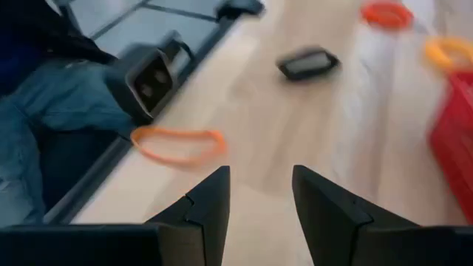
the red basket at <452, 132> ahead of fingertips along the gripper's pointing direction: 1.7 inches
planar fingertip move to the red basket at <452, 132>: right 4.8 inches, up 0.2 inches
